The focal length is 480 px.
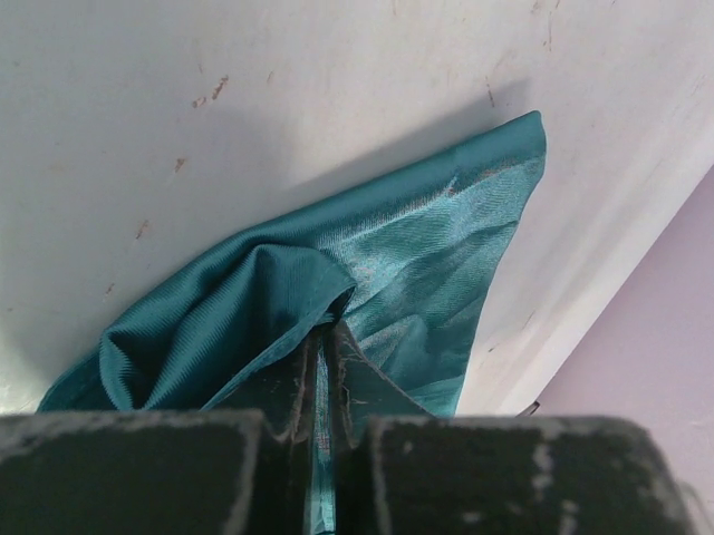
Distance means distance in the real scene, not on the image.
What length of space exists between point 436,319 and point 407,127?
0.345ft

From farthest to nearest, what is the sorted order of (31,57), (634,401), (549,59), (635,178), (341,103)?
(634,401) > (635,178) > (549,59) > (341,103) > (31,57)

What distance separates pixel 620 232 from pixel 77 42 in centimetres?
43.7

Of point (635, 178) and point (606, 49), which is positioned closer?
point (606, 49)

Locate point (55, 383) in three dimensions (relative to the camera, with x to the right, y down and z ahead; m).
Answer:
(-0.065, 0.025, 0.098)

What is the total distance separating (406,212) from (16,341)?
0.337 ft

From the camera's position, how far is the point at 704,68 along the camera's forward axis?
0.966 ft

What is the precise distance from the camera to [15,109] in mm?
66

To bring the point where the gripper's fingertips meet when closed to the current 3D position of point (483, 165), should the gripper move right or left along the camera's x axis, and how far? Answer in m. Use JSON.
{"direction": "right", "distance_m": 0.051}

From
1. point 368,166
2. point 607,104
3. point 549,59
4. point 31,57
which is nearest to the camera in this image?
point 31,57

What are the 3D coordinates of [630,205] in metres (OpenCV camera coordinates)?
(0.212, -0.048, 0.384)

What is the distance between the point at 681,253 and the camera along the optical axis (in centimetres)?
61.8

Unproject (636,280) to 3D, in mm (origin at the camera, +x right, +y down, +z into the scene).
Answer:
(371, 17, 657)

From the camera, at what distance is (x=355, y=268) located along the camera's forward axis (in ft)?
0.482

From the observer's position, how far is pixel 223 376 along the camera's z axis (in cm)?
12.0

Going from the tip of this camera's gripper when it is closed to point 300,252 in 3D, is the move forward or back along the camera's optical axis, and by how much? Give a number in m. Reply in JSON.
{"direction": "back", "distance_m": 0.026}

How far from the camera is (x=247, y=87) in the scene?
0.090 meters

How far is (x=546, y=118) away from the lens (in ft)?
0.613

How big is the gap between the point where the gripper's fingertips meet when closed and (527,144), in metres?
0.094

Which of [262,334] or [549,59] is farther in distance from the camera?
[549,59]

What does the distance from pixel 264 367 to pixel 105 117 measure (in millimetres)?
55

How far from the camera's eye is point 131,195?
0.284ft

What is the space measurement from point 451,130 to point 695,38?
19.1 centimetres

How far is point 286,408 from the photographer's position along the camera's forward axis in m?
0.077

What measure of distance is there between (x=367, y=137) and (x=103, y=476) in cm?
10.5

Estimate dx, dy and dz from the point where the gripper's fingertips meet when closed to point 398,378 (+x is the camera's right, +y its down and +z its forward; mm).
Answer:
(29, 33, 76)

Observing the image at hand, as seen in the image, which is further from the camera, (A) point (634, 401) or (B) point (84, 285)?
(A) point (634, 401)
